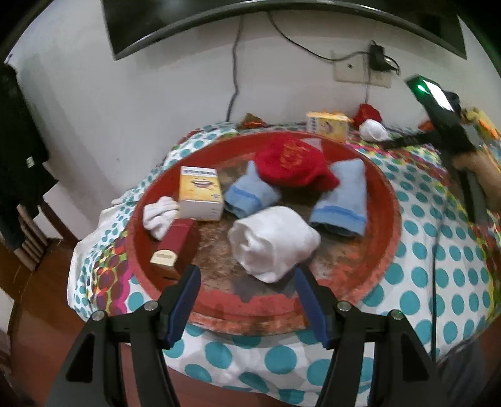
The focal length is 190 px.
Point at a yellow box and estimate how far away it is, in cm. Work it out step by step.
Pixel: (200, 197)
Edge pixels: (179, 192), (221, 195)
Size in pixels = √((221 − 179)² + (195 − 192)²) = 42 px
Physical size ≈ 4.9 cm
Depth = focal length × physical size / size in pixels = 190 × 4.9 / 42 = 22.2 cm
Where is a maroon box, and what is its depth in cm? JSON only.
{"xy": [176, 250], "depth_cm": 17.2}
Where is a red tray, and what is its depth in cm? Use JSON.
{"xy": [234, 303], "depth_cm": 15.5}
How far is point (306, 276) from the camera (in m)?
0.10
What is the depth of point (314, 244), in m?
0.16
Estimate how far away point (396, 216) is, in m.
0.14
